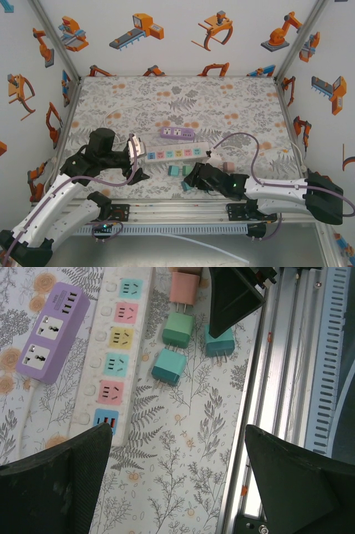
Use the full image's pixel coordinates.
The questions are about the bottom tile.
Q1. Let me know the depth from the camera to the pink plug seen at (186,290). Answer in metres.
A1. 0.33

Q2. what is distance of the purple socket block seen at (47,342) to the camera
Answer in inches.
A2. 13

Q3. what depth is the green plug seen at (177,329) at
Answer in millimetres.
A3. 328

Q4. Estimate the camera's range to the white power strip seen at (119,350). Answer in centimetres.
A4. 32

